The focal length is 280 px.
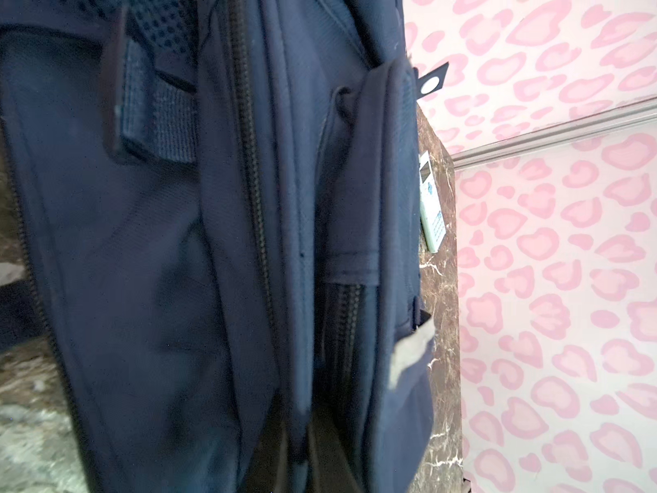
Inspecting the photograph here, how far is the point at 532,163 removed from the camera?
735 millimetres

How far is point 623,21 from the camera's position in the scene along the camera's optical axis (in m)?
0.47

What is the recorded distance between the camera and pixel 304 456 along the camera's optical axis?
0.07 m

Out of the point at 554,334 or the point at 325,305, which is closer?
the point at 325,305

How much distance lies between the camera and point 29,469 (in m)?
0.10

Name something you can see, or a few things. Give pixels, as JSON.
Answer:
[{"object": "small tag", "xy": [430, 83]}]

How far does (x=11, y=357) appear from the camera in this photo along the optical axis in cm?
10.1

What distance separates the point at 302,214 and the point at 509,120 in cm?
77.2

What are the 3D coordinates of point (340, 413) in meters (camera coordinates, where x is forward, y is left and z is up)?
(0.083, -0.003, -0.046)

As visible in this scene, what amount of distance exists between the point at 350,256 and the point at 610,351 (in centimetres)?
76.3

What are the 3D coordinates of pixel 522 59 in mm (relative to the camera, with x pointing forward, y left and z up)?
(529, -338, 309)

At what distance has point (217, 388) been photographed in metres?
0.12

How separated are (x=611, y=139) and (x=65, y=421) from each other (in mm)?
950

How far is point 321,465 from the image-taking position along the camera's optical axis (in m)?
0.06

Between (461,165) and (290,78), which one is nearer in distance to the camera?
(290,78)

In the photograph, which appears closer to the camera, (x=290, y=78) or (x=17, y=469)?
(x=290, y=78)

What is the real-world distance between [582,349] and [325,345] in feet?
2.48

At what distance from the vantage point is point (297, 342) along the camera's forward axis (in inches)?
3.03
